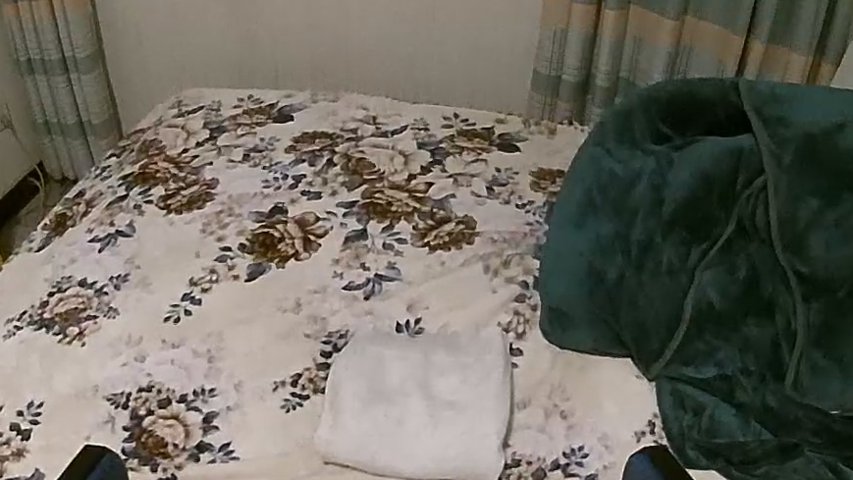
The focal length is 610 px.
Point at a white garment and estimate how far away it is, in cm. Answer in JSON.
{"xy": [419, 418], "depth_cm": 65.6}
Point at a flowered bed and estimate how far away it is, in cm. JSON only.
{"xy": [270, 235], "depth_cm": 91.7}
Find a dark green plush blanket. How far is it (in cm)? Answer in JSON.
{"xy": [761, 274], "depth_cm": 68.4}
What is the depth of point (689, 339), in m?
0.683
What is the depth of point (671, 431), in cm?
63.2
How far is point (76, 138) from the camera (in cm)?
150.6
